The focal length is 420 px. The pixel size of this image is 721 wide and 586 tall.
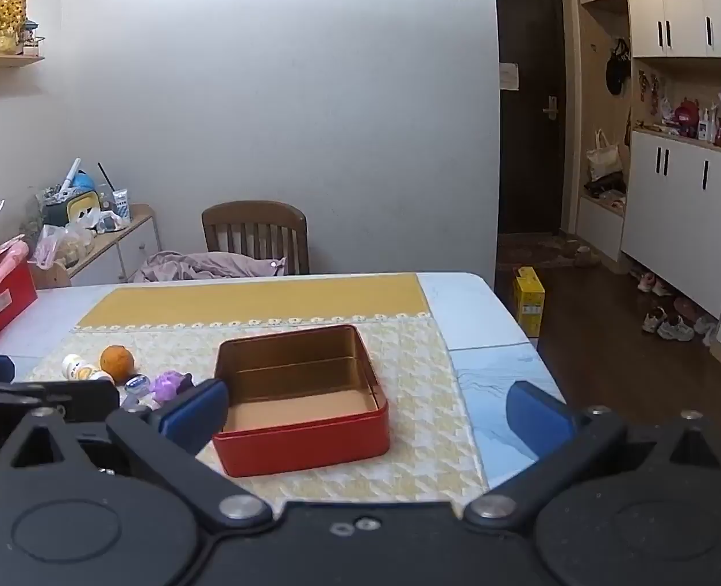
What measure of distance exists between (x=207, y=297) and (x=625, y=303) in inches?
89.19

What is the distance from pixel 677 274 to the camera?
1.883 m

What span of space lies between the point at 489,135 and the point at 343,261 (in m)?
0.703

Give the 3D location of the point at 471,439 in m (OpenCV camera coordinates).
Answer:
(0.122, 0.162, 0.444)

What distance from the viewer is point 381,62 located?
1.285 meters

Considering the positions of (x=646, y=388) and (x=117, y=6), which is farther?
(x=646, y=388)

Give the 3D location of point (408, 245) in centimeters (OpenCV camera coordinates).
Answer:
(17.4, -17.5, 155.9)

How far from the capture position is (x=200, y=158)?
4.590ft

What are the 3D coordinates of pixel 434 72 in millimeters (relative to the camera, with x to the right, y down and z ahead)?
(249, -747, 1304)

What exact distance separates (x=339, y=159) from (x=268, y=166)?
247 millimetres

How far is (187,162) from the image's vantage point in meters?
1.400

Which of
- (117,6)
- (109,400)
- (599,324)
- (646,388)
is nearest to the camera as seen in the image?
(109,400)

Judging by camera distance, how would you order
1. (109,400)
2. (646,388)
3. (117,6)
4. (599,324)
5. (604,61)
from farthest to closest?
1. (604,61)
2. (599,324)
3. (646,388)
4. (117,6)
5. (109,400)

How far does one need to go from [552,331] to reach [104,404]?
2.104 meters

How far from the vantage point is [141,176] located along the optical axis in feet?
4.618

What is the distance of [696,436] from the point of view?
0.068m

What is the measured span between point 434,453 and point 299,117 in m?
1.233

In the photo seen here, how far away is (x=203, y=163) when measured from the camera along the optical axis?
1407mm

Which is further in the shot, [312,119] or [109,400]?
[312,119]

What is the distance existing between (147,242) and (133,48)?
0.727 metres

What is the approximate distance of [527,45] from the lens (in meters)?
2.624

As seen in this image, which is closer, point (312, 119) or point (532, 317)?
point (312, 119)

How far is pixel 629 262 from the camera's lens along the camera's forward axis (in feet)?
7.967
